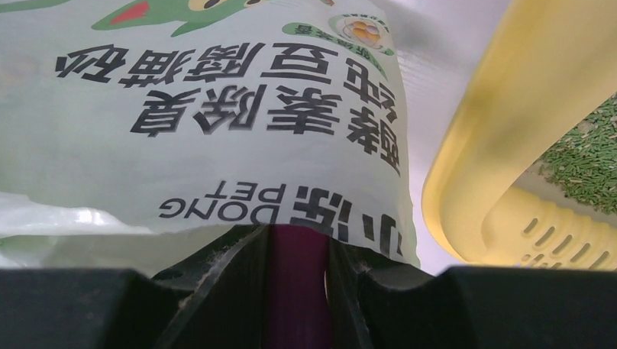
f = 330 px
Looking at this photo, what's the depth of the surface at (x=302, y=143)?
about 11.8 cm
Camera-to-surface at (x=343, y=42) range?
about 15.1 cm
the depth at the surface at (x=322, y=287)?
about 9.2 cm
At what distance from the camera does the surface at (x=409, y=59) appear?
about 26.8 cm
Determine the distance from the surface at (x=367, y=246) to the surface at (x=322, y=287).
about 2.0 cm
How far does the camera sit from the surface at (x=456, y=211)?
about 22.2 cm
